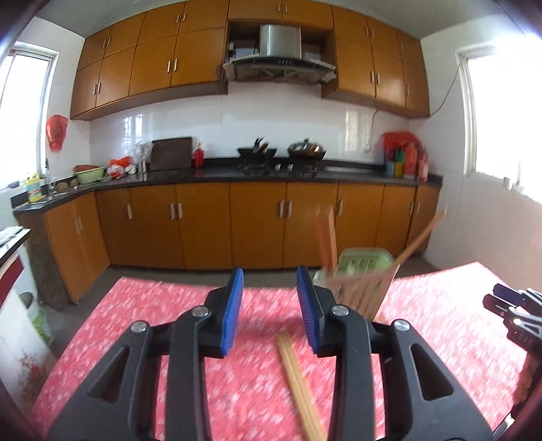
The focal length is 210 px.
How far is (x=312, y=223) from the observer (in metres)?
1.51

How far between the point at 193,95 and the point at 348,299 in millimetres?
1970

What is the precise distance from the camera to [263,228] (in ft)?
4.88

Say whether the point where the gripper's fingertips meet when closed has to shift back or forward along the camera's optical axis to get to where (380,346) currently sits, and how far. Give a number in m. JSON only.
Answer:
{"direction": "back", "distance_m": 0.070}

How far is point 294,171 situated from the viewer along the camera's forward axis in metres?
1.50

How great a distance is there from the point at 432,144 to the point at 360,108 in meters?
0.87

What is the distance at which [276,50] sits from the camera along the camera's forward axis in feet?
4.20

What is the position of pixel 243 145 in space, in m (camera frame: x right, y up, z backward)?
(-0.242, 0.700, -1.813)

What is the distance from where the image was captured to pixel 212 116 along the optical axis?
1700 millimetres

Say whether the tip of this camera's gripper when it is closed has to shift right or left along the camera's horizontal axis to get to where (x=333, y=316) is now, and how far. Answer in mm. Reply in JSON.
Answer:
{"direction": "right", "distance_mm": 25}

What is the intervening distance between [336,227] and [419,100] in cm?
161.4

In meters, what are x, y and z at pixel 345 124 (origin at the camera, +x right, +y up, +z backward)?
(0.746, 0.965, -1.827)

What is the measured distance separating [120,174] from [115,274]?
928mm

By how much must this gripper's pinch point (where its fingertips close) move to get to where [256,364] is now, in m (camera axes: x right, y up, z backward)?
(-0.022, -0.191, -0.143)

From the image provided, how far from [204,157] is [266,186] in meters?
0.81

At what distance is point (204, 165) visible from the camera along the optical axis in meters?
1.80

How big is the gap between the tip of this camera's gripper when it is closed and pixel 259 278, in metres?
1.49

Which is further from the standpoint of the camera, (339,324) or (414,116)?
(414,116)

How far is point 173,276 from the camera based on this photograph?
1501mm

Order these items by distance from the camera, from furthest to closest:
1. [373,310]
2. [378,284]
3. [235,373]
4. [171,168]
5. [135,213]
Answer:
[171,168]
[135,213]
[373,310]
[378,284]
[235,373]

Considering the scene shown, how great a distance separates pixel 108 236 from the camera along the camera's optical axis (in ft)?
4.54

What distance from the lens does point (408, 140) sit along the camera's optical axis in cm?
170.6

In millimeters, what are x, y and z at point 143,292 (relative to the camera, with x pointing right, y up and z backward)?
(-300, -168, -409)

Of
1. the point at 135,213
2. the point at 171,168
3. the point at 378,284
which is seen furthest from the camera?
the point at 171,168

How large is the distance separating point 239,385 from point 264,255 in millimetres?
1332

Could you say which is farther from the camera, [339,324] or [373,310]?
[373,310]

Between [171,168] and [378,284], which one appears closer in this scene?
[378,284]
